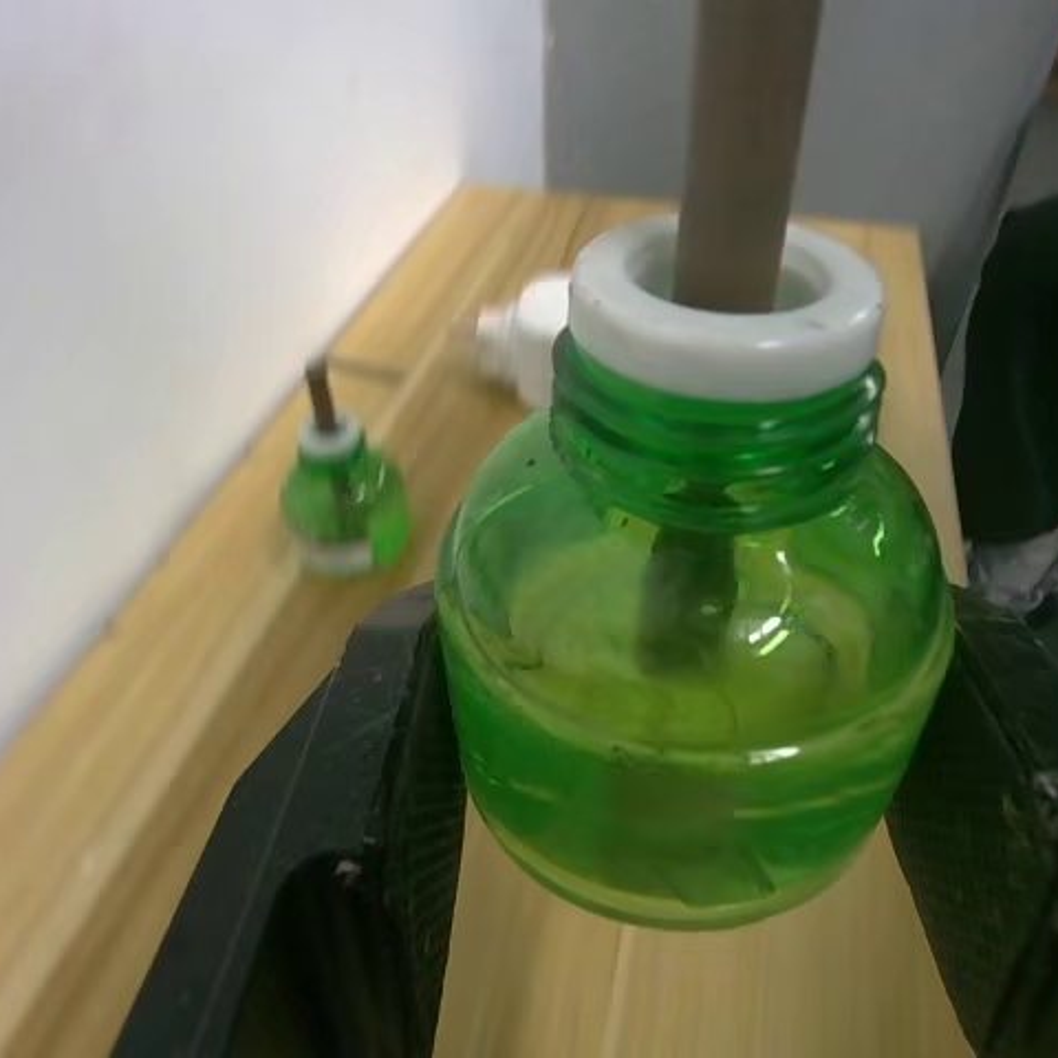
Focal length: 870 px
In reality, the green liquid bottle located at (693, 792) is 4.1 cm wide.
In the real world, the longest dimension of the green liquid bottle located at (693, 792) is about 6.1 cm.
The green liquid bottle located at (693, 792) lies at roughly 6.7 cm from the camera.
